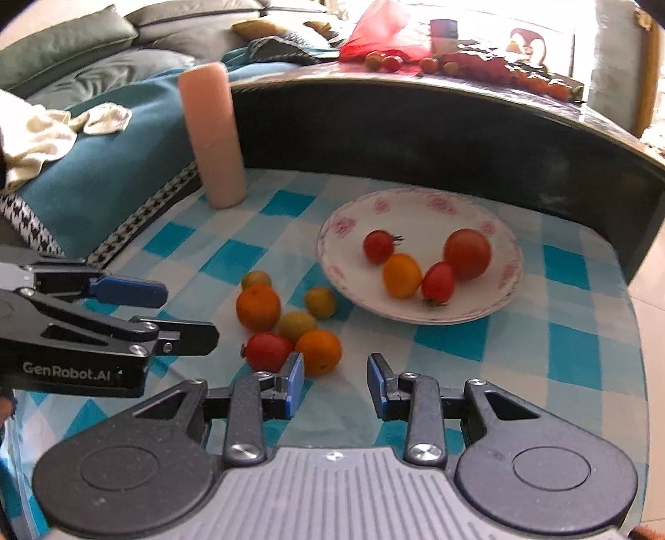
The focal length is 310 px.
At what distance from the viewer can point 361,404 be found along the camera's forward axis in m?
0.197

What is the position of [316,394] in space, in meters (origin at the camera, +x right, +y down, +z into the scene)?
(-0.013, 0.073, 0.205)

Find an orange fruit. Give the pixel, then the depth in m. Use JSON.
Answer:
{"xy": [401, 270], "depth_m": 0.235}

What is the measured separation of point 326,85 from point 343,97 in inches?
1.05

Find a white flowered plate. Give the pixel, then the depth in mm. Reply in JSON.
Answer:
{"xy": [507, 266], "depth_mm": 239}

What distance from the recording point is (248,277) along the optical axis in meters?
0.259

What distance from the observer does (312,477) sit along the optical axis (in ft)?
0.165

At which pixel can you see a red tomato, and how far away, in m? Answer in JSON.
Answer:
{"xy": [268, 351], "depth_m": 0.206}

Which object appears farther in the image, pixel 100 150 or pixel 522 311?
pixel 100 150

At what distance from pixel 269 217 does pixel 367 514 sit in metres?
0.352

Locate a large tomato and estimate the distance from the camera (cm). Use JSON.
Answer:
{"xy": [466, 248], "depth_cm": 23.5}

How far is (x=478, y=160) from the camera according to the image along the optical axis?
1.016 ft

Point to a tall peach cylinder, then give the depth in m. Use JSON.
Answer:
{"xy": [214, 135], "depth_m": 0.309}

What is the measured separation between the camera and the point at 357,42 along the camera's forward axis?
60.3 centimetres

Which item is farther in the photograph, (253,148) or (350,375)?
(253,148)

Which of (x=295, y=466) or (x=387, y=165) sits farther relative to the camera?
(x=387, y=165)

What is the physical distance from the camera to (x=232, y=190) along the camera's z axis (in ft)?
1.216

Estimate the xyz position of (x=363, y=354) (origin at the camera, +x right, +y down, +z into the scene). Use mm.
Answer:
(21, 48, 225)

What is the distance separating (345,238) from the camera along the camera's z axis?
11.59 inches

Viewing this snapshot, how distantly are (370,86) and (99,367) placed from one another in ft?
1.162

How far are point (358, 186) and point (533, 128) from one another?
0.234 m

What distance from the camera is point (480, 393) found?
3.14 inches
